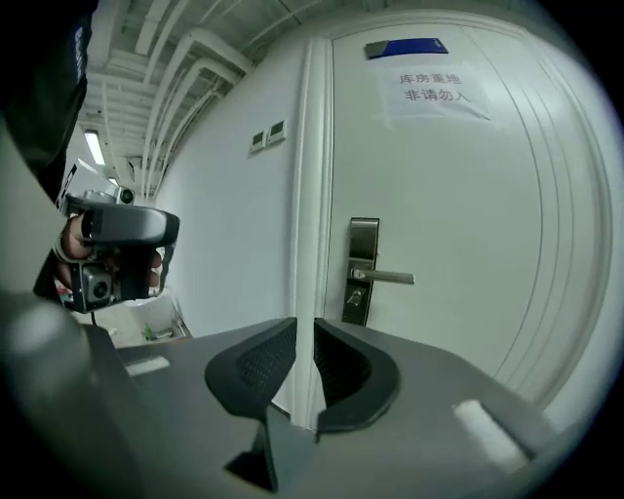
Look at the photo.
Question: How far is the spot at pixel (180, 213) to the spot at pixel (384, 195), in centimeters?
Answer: around 173.5 cm

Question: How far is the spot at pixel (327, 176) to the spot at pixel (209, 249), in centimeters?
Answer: around 82.8 cm

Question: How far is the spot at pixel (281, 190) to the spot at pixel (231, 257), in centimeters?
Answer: around 42.3 cm

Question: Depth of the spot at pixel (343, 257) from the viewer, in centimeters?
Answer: around 39.4 cm

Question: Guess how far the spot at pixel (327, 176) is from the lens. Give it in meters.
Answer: around 0.397 m

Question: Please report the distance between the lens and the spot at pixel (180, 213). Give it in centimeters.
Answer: around 118.4 cm

